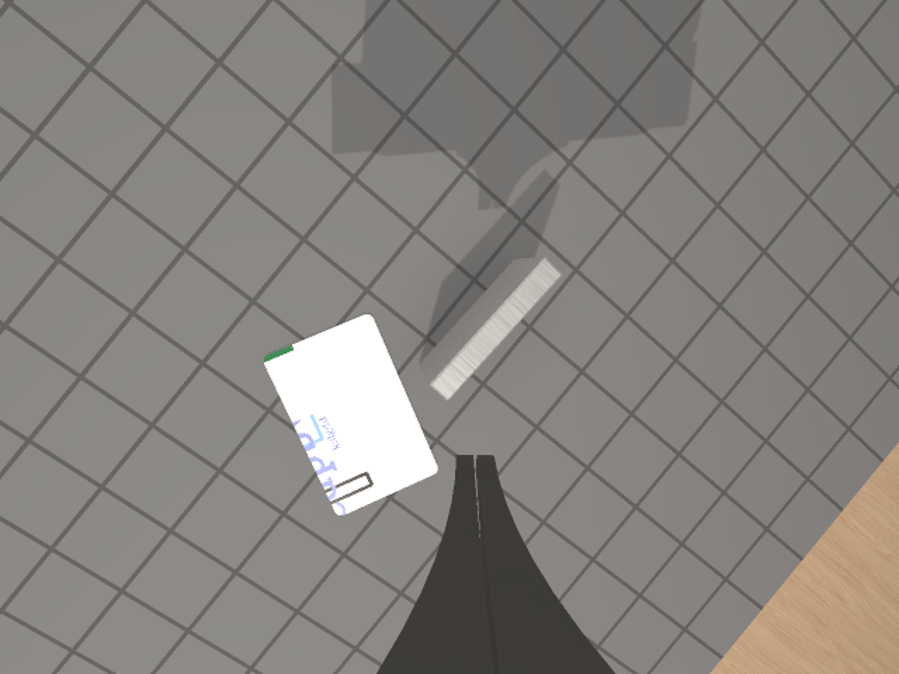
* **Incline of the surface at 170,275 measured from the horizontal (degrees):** 0°
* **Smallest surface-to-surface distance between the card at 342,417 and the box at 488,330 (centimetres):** 1.1 cm
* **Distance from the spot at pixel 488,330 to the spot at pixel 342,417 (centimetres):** 8.9 cm
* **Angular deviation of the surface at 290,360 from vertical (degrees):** 90°
